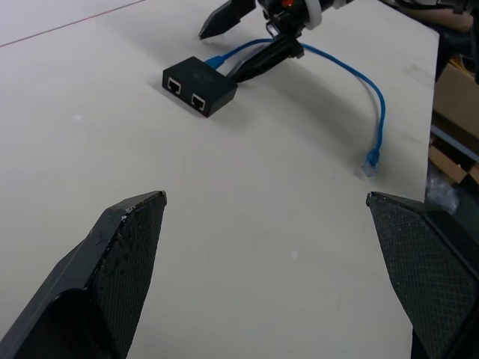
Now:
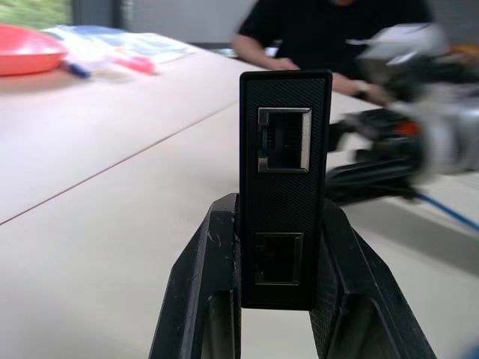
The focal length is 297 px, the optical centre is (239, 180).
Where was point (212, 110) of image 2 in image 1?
out of view
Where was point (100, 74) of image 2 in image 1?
out of view
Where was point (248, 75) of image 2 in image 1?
moved
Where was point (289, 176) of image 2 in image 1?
moved
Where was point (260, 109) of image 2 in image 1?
moved
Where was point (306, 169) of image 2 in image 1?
moved
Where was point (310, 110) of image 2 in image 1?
moved
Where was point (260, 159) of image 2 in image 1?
moved
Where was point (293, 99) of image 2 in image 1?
moved
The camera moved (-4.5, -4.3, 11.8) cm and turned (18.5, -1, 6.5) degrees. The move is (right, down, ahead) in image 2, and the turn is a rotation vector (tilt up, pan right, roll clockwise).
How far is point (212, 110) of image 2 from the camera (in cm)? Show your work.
Same point in image 1: out of view, so can't triangulate
Estimated depth ≈ 39.7 cm
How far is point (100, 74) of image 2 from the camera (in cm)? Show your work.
Same point in image 1: out of view, so can't triangulate
Estimated depth ≈ 43.3 cm
